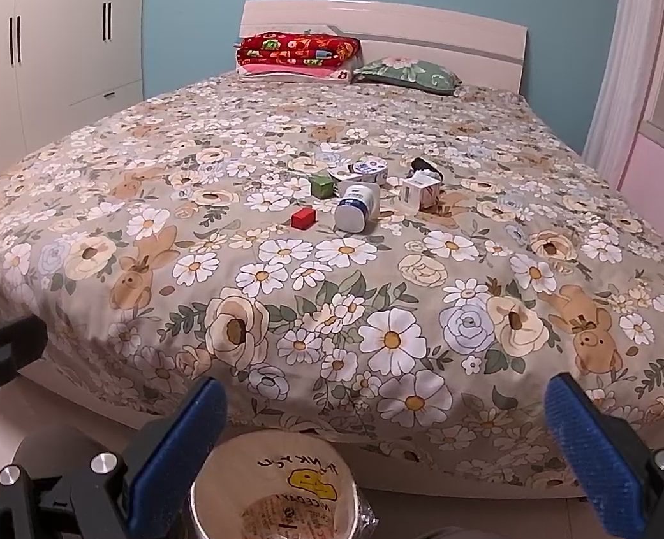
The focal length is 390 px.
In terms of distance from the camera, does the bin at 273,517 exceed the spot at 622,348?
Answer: yep
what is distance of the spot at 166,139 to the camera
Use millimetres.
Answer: The camera is 995 millimetres from the spot at 166,139.
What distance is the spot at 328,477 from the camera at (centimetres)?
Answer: Around 58.7 centimetres.
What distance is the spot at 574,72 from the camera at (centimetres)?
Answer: Depth: 182.0 centimetres.
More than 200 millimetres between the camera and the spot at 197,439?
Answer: nope
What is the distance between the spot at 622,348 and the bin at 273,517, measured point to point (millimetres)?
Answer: The distance is about 698 millimetres.
